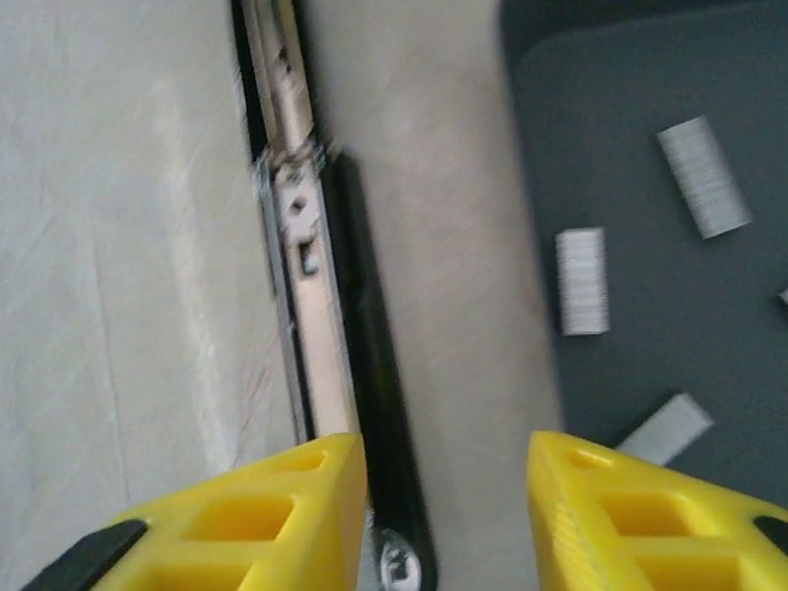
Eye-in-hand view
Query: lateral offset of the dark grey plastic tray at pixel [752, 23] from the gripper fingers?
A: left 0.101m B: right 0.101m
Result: B
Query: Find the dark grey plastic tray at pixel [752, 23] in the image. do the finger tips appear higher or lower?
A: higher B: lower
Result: B
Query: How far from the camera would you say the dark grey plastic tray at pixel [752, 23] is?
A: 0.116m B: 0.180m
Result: B
